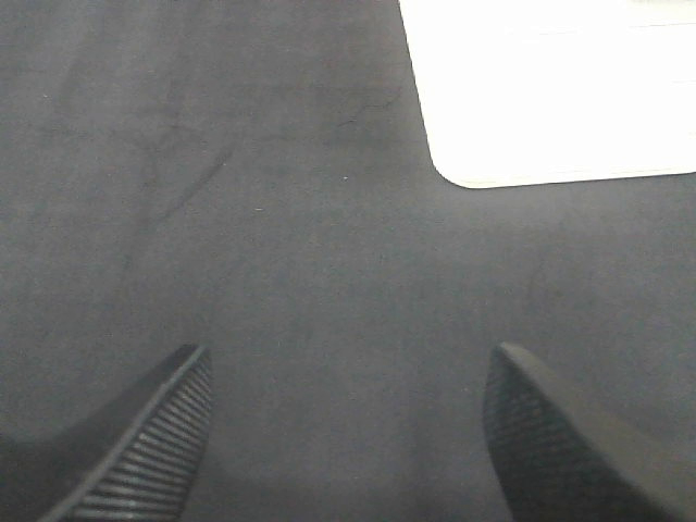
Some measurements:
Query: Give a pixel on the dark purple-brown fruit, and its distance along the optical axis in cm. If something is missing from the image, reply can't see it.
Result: can't see it
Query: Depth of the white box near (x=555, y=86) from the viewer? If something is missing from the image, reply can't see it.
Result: approx. 45.8 centimeters
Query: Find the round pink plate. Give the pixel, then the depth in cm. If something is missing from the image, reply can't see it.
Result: can't see it
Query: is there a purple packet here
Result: no
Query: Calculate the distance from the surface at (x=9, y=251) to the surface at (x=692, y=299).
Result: approx. 45.8 centimeters
